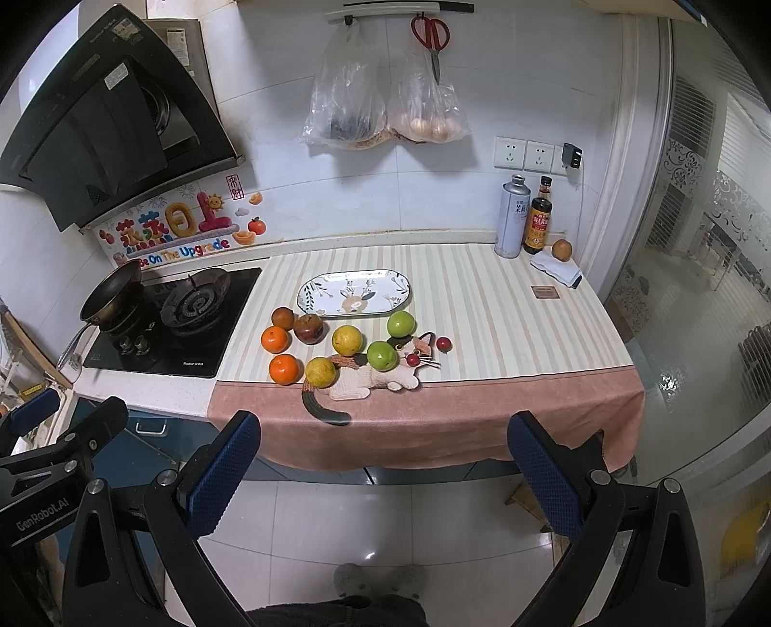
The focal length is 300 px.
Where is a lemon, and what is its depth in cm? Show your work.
Location: (346, 338)
Edge pixels: (336, 329), (358, 351)
Size in pixels = √((358 - 336)² + (351 - 329)²) = 31 px
Actual size ≈ 6.2 cm
Depth = focal length · actual size / size in pixels = 300 · 6.2 / 31 = 60.0 cm
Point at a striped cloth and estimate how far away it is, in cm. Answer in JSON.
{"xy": [472, 297], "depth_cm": 71.3}
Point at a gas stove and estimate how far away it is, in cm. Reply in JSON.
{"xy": [178, 327], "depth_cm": 70.6}
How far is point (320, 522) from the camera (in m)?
1.020
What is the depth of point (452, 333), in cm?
64.3
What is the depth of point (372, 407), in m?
0.540
